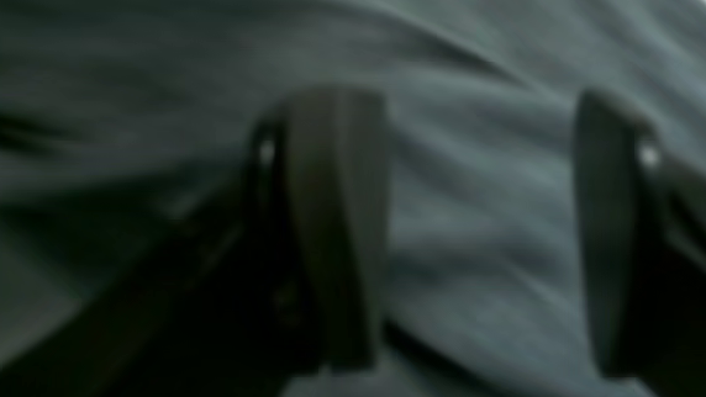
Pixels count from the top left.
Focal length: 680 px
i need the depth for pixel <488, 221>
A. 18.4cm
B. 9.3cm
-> A
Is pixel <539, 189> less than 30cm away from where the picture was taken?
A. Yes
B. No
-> A
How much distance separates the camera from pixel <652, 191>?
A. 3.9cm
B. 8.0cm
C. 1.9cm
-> B
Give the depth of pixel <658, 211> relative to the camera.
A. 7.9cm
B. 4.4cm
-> A
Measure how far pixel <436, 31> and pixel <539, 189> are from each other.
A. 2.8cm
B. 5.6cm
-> B
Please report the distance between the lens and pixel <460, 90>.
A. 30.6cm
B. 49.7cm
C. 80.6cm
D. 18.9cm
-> D
